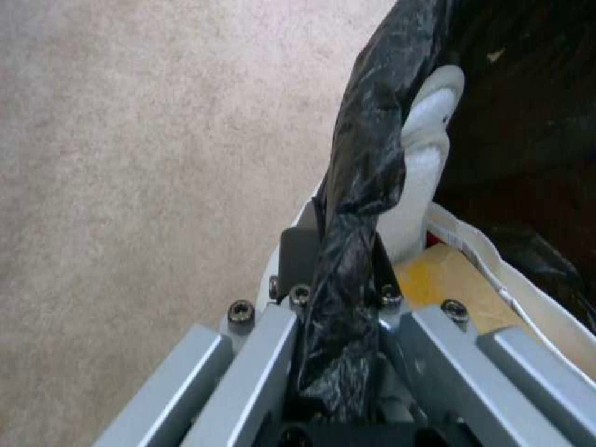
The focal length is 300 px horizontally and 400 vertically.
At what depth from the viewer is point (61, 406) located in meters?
0.310

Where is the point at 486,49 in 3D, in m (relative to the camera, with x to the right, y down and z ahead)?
(0.094, -0.063, 0.149)

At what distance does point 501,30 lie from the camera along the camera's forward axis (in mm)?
143

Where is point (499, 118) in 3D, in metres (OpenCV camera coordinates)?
(0.120, -0.045, 0.177)

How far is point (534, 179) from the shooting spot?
7.57 inches

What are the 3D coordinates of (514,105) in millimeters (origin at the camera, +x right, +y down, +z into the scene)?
(124, -49, 171)

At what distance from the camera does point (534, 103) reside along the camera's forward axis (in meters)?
0.168

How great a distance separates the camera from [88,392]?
0.320m

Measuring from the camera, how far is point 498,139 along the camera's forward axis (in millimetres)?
185

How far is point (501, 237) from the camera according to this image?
0.709ft

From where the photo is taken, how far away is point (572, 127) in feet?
0.553

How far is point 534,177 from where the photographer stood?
192 mm
